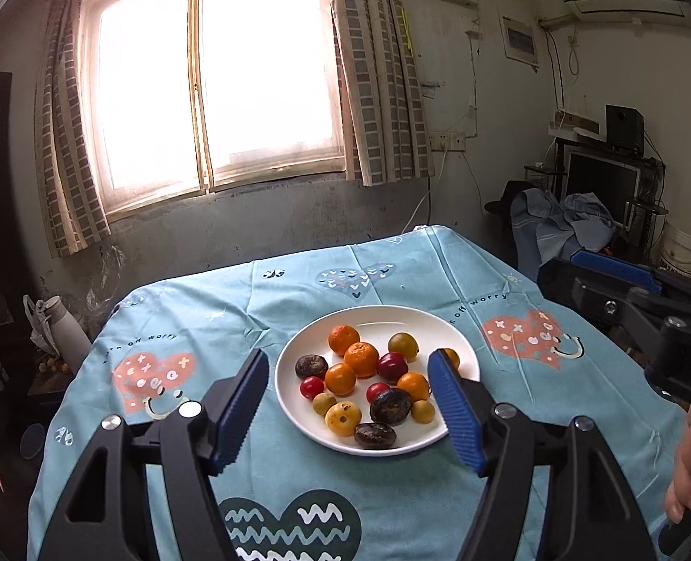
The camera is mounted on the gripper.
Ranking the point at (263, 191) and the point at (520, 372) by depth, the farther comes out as the point at (263, 191).
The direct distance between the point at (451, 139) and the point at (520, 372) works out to 1135 mm.
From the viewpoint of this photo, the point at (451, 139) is 1138 mm away.
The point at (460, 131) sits 1132 mm from the camera.
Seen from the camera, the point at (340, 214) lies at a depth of 1181 mm.
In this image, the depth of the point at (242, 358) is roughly 417 mm.
